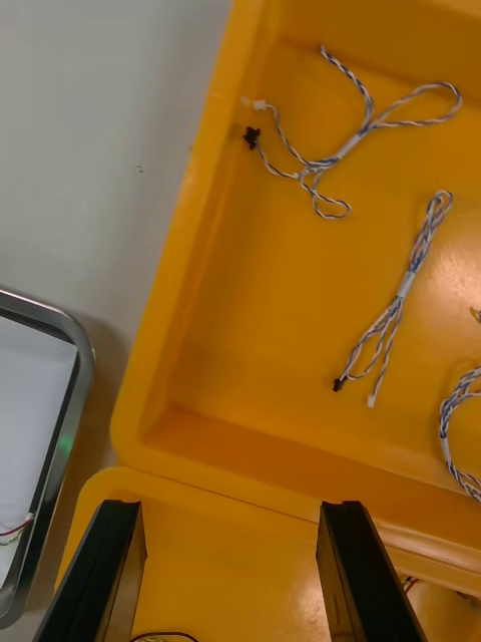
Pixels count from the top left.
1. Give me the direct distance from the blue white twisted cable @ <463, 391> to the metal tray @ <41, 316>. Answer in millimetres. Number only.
301
